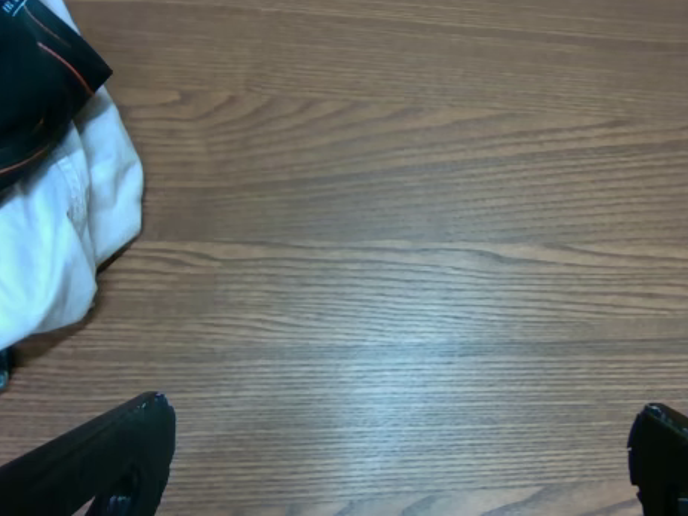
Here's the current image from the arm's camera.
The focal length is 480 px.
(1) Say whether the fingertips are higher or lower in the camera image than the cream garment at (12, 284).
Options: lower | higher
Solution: lower
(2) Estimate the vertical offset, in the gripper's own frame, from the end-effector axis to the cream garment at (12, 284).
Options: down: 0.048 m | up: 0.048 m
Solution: down: 0.048 m
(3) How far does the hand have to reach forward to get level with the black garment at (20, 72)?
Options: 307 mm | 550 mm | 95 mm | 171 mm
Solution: 171 mm
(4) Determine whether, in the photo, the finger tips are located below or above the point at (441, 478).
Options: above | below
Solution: above
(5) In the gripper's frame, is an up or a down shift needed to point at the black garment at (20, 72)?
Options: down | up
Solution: up
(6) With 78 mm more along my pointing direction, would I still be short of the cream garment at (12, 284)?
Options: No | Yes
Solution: Yes
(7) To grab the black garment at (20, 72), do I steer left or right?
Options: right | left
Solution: left
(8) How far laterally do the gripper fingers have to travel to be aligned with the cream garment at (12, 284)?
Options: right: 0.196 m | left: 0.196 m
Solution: left: 0.196 m
